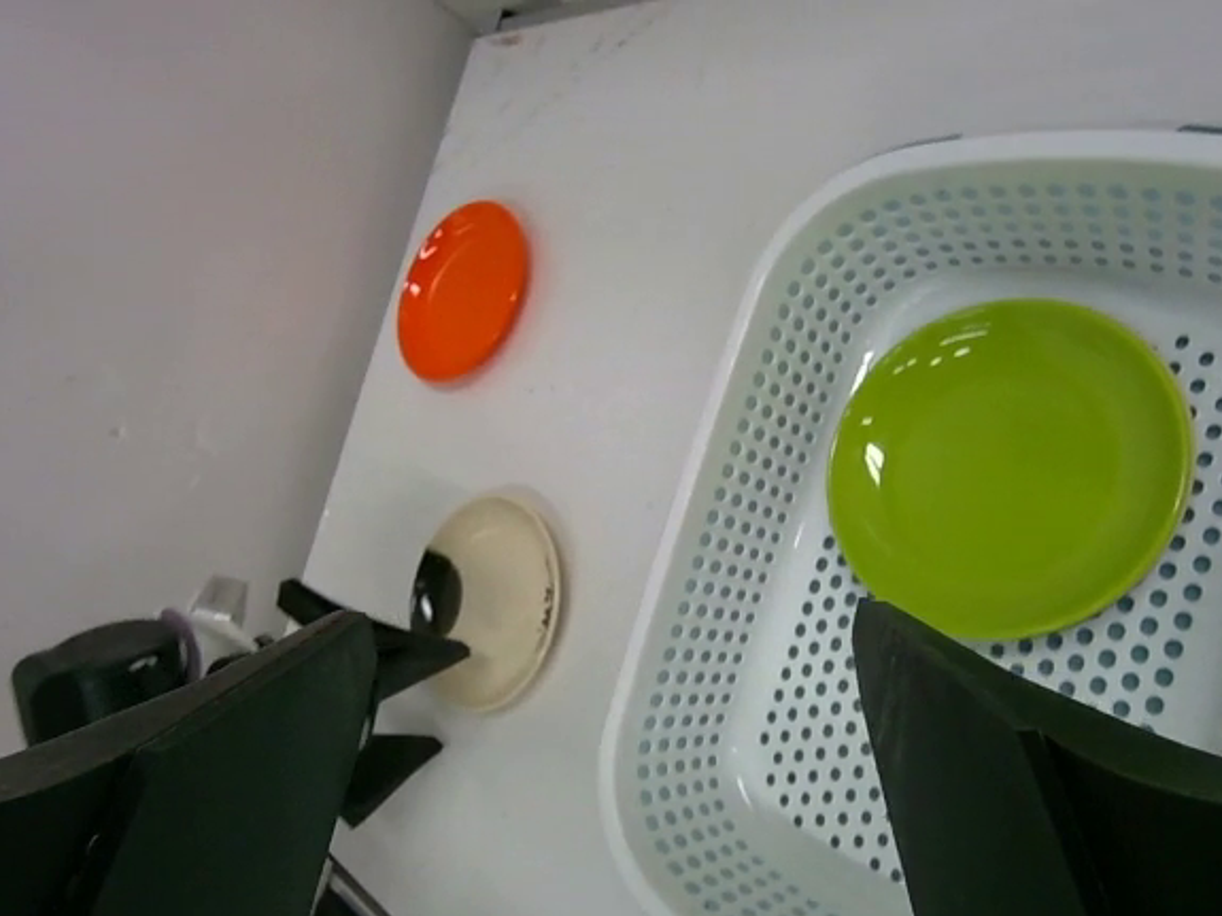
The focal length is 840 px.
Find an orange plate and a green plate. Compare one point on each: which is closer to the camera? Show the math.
Orange plate: pixel (470, 270), depth ≈ 67.9 cm
Green plate: pixel (1008, 483), depth ≈ 36.7 cm
Depths: 36.7 < 67.9
Closer: green plate
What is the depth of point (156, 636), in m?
0.421
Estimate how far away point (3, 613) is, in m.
0.638
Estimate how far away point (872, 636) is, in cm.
13.9
